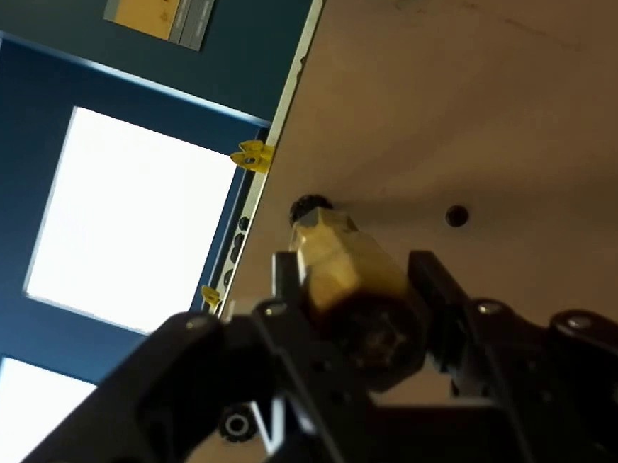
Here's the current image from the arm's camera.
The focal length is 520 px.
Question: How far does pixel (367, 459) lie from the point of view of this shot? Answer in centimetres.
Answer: approximately 7.4 centimetres

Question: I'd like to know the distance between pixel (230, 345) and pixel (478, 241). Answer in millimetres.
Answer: approximately 251 millimetres

